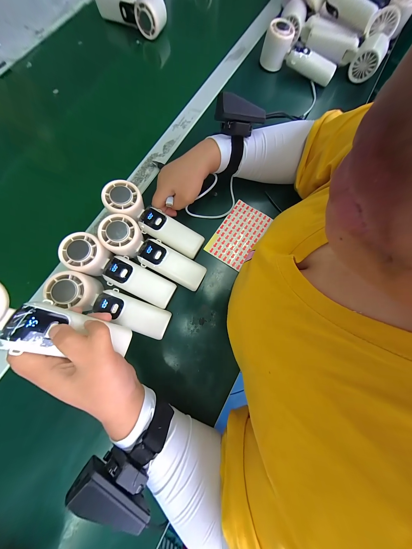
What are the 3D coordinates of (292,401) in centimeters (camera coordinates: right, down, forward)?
(7.1, 10.5, 14.4)

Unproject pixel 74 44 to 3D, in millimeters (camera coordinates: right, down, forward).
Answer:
(-358, -627, 478)

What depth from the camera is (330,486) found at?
4.27 inches

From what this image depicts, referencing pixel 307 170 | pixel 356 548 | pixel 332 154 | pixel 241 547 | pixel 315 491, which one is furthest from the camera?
pixel 307 170

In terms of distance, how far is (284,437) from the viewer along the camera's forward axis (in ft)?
0.45

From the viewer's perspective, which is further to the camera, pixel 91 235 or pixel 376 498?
pixel 91 235

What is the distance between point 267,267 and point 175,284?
0.14 metres

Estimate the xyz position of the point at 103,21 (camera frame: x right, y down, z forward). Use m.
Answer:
(-0.260, -0.643, 0.446)

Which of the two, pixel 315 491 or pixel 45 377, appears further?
pixel 45 377

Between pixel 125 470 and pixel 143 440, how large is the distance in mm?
22

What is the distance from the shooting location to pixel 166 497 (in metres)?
0.18

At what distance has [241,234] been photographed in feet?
1.03

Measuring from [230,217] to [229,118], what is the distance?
0.448ft

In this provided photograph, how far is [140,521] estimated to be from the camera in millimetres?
155

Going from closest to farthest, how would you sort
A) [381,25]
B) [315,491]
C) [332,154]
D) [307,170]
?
[315,491] → [332,154] → [307,170] → [381,25]

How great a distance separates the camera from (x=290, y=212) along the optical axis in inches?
9.93

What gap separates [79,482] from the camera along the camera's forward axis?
5.97 inches

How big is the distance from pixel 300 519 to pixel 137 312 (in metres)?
0.24

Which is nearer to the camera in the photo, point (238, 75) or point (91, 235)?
point (91, 235)

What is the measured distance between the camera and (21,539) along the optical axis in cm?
22.4

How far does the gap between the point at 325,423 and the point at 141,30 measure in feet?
2.62

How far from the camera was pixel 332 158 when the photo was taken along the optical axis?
8.92 inches

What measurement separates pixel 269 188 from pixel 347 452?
36.1 cm
